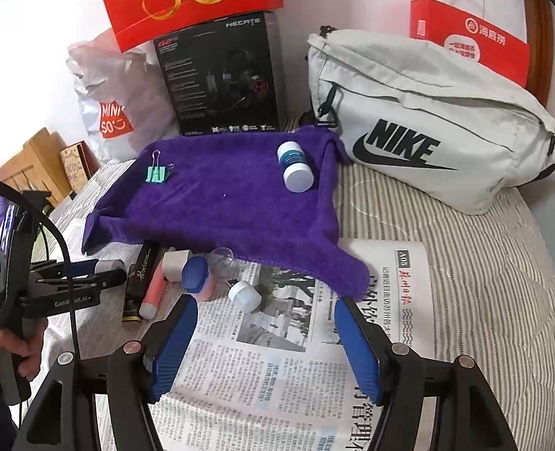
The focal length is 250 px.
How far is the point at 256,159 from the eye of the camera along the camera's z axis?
0.375 meters

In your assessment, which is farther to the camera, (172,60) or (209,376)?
(172,60)

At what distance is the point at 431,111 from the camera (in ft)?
0.749

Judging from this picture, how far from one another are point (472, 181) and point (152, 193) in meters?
0.455

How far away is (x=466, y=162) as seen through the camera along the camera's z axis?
8.60 inches

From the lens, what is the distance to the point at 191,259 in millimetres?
219

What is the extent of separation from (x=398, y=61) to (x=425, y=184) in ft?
0.559

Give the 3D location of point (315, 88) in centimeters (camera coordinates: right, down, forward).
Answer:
(5.6, -19.7, 31.1)

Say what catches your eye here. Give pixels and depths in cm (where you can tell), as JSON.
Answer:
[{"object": "red bag", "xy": [473, 40]}, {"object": "black headset box", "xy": [221, 76], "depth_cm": 36.4}, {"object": "small white cap", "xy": [245, 295], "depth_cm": 20.7}]

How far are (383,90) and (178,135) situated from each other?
41.2cm

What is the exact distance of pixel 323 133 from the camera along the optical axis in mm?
336

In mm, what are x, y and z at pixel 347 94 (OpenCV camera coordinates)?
(94, -174, 283)

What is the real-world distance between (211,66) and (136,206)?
26.9cm

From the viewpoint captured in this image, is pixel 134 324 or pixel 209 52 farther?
pixel 209 52

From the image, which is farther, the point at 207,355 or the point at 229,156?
the point at 229,156

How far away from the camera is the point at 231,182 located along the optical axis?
13.51 inches

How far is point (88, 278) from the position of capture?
18.4cm

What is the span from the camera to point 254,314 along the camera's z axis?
21.2cm
